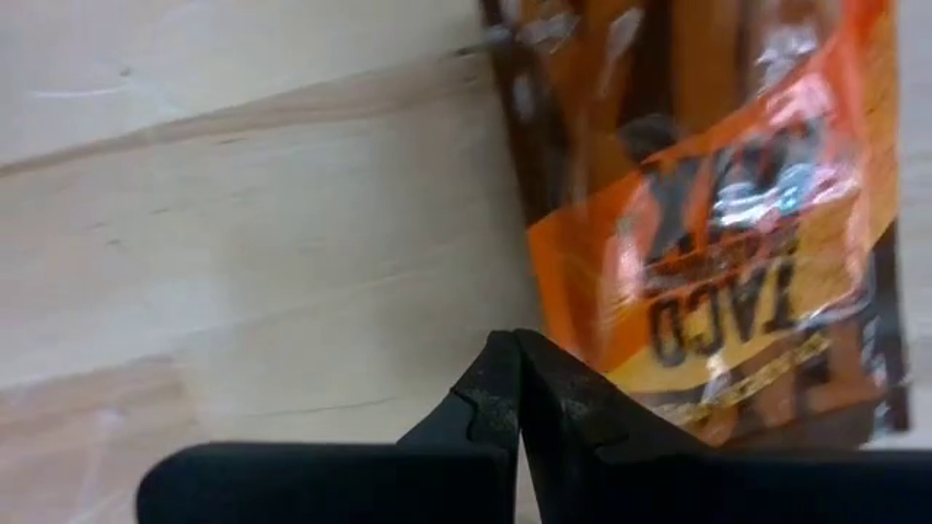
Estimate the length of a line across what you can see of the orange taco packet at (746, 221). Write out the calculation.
Physical size ≈ 7.4 cm
Opposite edges: (529, 229), (896, 216)
Apparent size = √((896 - 529)² + (229 - 216)²) = 367 px
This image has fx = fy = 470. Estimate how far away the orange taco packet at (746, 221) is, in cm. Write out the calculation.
Distance from the camera = focal length × physical size / apparent size = 470 × 7.4 / 367 = 9.5 cm
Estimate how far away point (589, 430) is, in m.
0.06
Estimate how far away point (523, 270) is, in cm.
9.5
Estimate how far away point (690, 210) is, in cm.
9.1
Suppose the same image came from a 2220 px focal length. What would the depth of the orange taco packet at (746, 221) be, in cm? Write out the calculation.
Distance from the camera = focal length × physical size / apparent size = 2220 × 7.4 / 367 = 44.8 cm
